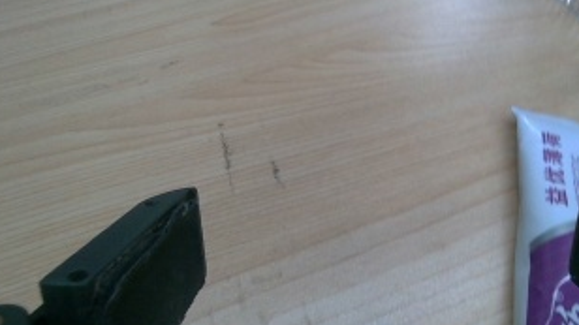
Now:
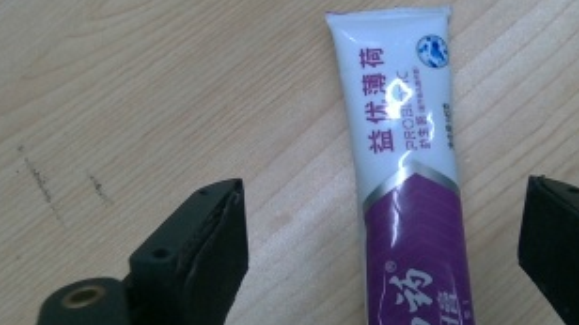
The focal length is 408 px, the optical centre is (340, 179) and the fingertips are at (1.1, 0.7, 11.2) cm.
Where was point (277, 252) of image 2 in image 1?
[425, 271]
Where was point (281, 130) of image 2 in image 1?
[450, 176]
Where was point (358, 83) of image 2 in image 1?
[539, 152]
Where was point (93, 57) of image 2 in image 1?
[305, 83]
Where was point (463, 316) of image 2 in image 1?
out of view
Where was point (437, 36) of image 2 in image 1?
out of view
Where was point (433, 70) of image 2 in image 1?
out of view
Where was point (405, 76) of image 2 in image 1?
[577, 159]
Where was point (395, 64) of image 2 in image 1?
[570, 149]
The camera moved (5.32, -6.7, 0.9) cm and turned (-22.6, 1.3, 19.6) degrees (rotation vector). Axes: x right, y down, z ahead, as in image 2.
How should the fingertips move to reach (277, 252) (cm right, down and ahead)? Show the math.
In image 1: (425, 271)
Lens distortion: small
Corrected for the turn = (425, 271) rotated by (22.6, -1.3, -19.6) degrees = (414, 78)
Disparity in y = 78 - 252 = -174 px
Pixels from centre = 78 - 179 = -101 px
Depth = (focal length * move down - pixels from centre * move ahead) / disparity = (408 * (-6.7) - (-101) * 0.9) / (-174) = (-2733.6 - (-90.9)) / (-174) = -2642.7 / (-174) = 15.2 cm
Right of the camera = (x - centre x) * depth / focal length = (277 - 340) * 15.2 / 408 = -2.3 cm
Down from the camera = (y - centre y) * depth / focal length = (252 - 179) * 15.2 / 408 = 2.7 cm
From the fingertips = (right, down, depth) - fingertips = (-2.3, 2.7, 15.2) - (1.1, 0.7, 11.2) = (-3.4, 2.0, 4.0) cm
Between the fingers? no
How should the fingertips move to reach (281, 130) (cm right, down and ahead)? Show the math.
In image 1: (450, 176)
Lens distortion: small
Corrected for the turn = (450, 176) rotated by (22.6, -1.3, -19.6) degrees = (414, -31)
Disparity in y = -31 - 130 = -161 px
Pixels from centre = -31 - 179 = -210 px
Depth = (focal length * move down - pixels from centre * move ahead) / disparity = (408 * (-6.7) - (-210) * 0.9) / (-161) = (-2733.6 - (-189)) / (-161) = -2544.6 / (-161) = 15.8 cm
Right of the camera = (x - centre x) * depth / focal length = (281 - 340) * 15.8 / 408 = -2.3 cm
Down from the camera = (y - centre y) * depth / focal length = (130 - 179) * 15.8 / 408 = -1.9 cm
From the fingertips = (right, down, depth) - fingertips = (-2.3, -1.9, 15.8) - (1.1, 0.7, 11.2) = (-3.4, -2.6, 4.6) cm
Between the fingers? no
